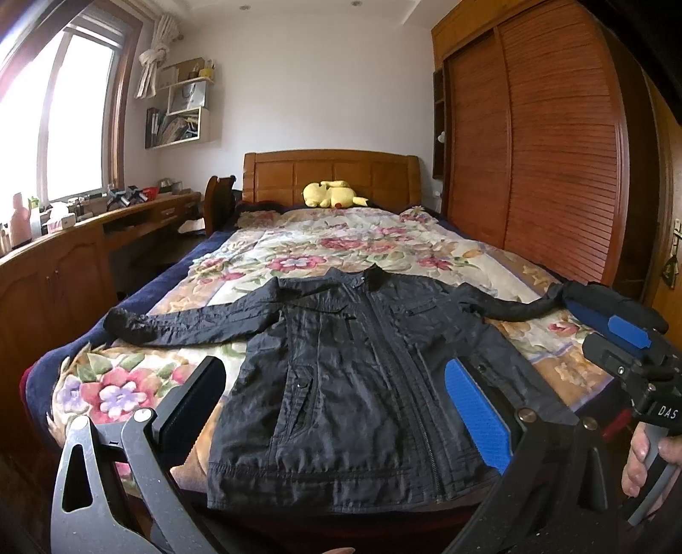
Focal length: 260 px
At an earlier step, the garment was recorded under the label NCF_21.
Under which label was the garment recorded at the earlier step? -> NCF_21
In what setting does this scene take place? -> The scene takes place in a bedroom with wooden furniture and a window.
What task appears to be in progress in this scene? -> Folding a jacket
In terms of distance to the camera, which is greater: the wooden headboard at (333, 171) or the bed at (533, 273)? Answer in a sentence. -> Checking the wooden headboard at (333, 171) against the bed at (533, 273), the farther from the camera turns out to be the wooden headboard.
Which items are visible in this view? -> A dark jacket, a bed with a floral cover, a yellow plush toy, a wooden wardrobe, a desk, wall shelves, a window and gripper jaws are visible.
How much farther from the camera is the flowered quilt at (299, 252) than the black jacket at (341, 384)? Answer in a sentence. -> Compared with the black jacket at (341, 384), the flowered quilt at (299, 252) is farther from the lens by 0.7 meters.
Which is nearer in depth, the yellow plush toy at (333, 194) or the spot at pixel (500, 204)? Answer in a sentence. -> Of the yellow plush toy at (333, 194) and the spot at pixel (500, 204), the shallower in depth is the spot at pixel (500, 204).
